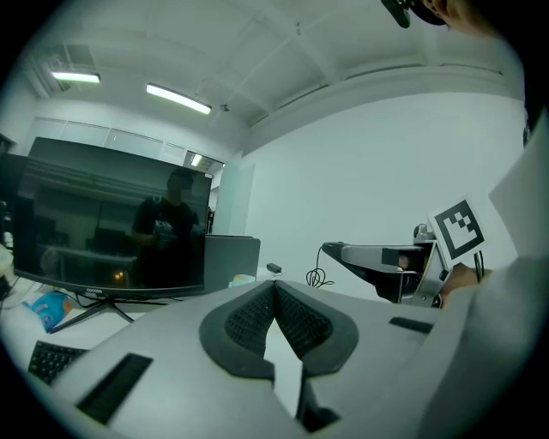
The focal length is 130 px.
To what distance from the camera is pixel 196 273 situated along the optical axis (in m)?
0.366

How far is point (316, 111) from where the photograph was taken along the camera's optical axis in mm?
2039

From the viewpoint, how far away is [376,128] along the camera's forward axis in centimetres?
108.3

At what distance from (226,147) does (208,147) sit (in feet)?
1.780

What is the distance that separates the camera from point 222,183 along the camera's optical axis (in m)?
2.874

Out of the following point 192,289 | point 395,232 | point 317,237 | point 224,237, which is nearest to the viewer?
point 192,289

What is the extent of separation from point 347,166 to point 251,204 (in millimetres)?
1730

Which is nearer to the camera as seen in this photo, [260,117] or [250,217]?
[250,217]

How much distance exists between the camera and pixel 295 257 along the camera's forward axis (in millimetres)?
1644

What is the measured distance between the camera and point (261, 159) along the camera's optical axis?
8.060 ft

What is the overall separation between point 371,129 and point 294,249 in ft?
5.859

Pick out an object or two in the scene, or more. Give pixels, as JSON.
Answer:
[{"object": "keyboard", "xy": [50, 363]}]

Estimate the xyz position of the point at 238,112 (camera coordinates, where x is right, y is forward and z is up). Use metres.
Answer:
(-1.081, 3.089, 3.099)

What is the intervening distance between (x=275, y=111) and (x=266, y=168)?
190.8cm

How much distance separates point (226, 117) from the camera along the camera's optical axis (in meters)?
3.015

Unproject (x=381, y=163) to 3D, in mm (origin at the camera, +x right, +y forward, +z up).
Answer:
(1098, 1058, 572)

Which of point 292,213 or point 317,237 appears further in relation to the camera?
point 292,213

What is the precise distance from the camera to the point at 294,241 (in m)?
1.687
